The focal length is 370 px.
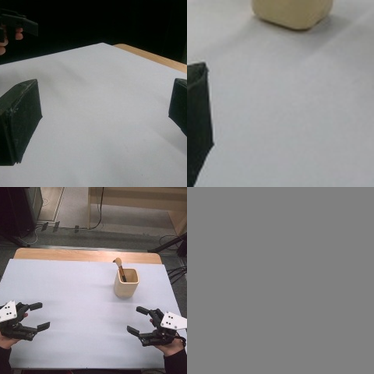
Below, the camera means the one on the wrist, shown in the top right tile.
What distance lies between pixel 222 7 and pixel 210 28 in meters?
0.055

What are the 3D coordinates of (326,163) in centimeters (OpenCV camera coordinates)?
(3.4, 5.1, 27.2)

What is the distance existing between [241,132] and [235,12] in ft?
0.693

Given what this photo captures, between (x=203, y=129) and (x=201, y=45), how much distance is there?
1.032 feet

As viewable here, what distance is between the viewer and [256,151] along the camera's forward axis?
281 millimetres

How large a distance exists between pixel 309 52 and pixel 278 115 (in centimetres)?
10.9

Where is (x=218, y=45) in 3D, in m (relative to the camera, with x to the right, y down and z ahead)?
(-0.064, -0.051, 0.399)

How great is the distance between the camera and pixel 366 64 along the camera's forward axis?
1.246ft

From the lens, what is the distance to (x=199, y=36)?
0.413 m

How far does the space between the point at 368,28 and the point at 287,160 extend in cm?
23.5

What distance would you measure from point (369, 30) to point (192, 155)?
0.385m

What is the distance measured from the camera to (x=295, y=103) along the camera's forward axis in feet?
1.070

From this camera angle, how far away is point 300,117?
1.026 ft

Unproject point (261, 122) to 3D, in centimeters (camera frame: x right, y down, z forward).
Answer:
(-1.5, 2.3, 30.6)

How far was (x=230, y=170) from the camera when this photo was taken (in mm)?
266

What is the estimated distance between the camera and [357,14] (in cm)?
47.3

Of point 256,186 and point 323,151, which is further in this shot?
point 323,151

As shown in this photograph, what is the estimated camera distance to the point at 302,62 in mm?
379

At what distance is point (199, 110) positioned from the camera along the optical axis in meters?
0.093
